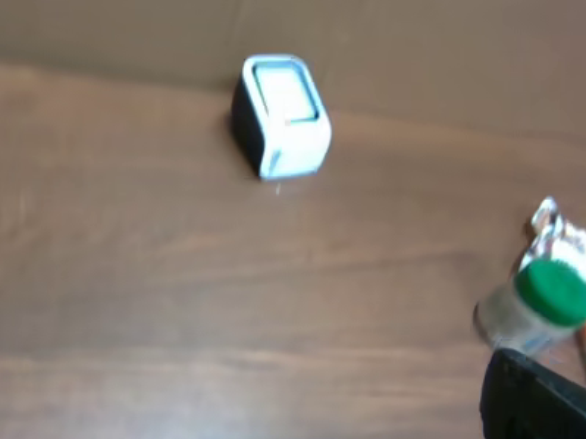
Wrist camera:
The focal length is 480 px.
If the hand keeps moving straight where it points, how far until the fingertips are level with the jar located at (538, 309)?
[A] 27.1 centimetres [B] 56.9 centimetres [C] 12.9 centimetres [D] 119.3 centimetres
[A] 27.1 centimetres
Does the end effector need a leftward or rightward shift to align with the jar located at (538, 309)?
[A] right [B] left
[A] right
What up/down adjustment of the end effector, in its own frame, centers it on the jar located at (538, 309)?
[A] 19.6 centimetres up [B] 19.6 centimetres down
[B] 19.6 centimetres down
